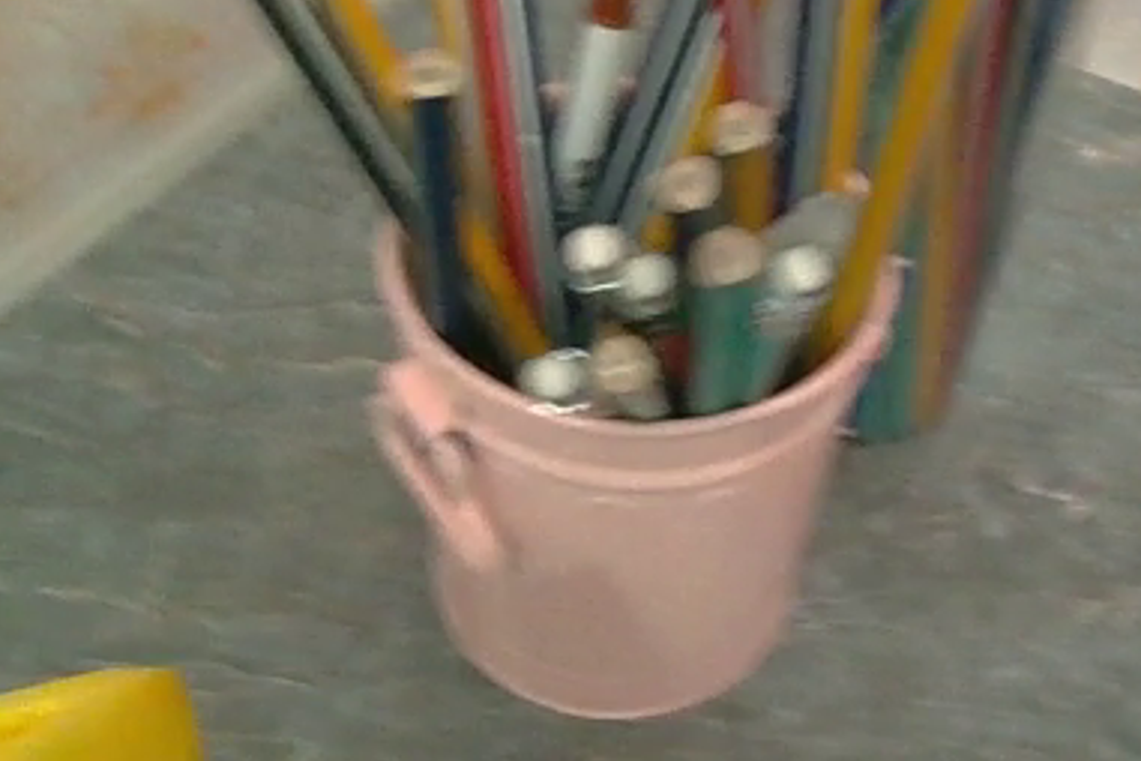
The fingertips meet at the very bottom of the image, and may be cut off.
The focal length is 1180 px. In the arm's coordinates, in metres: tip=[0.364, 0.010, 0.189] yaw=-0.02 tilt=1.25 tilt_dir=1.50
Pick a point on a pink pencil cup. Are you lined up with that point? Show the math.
Pink pencil cup: pixel (606, 531)
Spot straight below the gripper: below the image
Offset right in the image ≈ -0.015 m
Offset up in the image ≈ 0.082 m
Image right, in the arm's axes = (cos(yaw), sin(yaw)) = (cos(-0.02), sin(-0.02)) = (1.000, -0.020)
Image up, in the arm's axes = (-sin(yaw), cos(yaw)) = (0.020, 1.000)
Move = offset right × image right + offset up × image up = -0.015 × (1.000, -0.020) + 0.082 × (0.020, 1.000) = (-0.013, 0.082) m
Target = tip + move = (0.364, 0.010) + (-0.013, 0.082) = (0.351, 0.092) m
Length of the move = √((-0.013)² + 0.082²) = 0.083 m
Lined up (within 0.02 m)? 0.083 ≥ 0.02, so no
